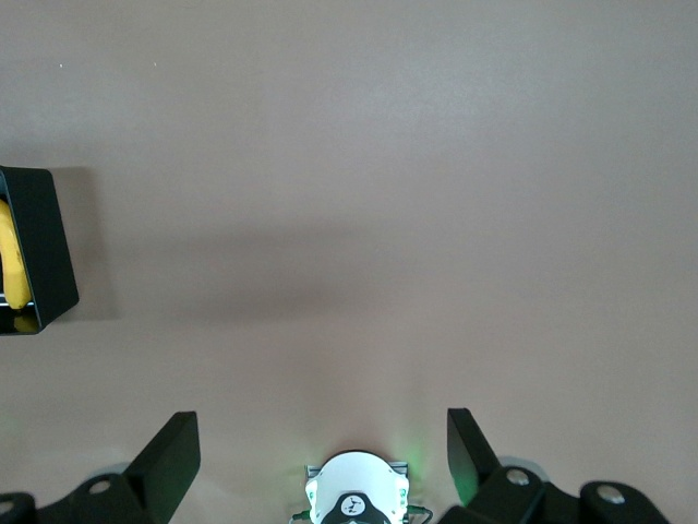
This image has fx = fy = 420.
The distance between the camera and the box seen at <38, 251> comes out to 60 centimeters.
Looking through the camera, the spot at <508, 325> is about 69 centimeters away.
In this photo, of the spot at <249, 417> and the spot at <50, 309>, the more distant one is the spot at <249, 417>.
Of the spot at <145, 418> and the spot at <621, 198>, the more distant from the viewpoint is the spot at <145, 418>.
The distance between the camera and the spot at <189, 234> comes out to 67 centimeters.
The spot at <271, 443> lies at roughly 76 centimeters from the camera.
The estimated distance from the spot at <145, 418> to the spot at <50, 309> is 27 centimeters.
